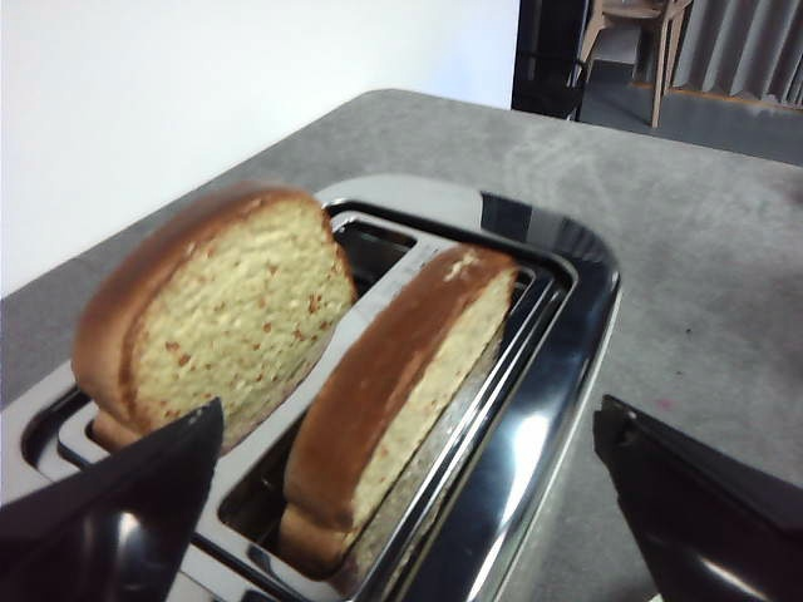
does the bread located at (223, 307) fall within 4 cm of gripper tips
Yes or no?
No

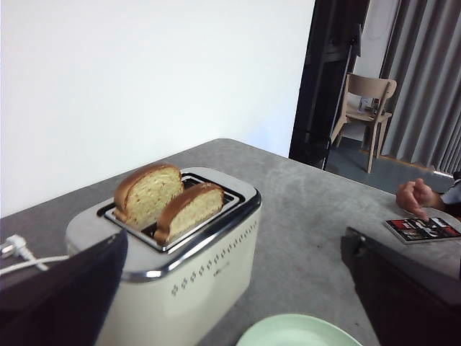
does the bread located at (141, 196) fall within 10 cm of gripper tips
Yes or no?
No

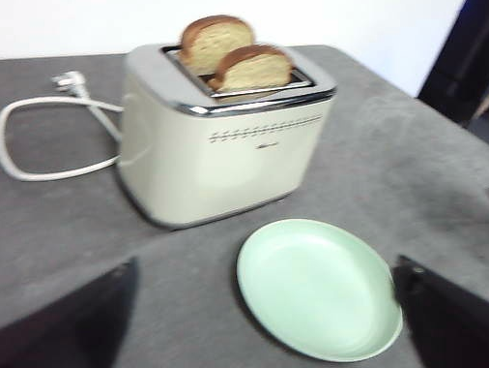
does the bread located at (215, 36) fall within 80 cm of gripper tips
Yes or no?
Yes

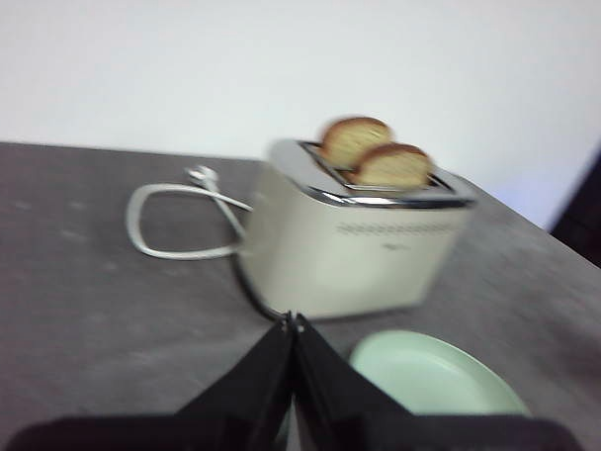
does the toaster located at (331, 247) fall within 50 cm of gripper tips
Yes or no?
Yes

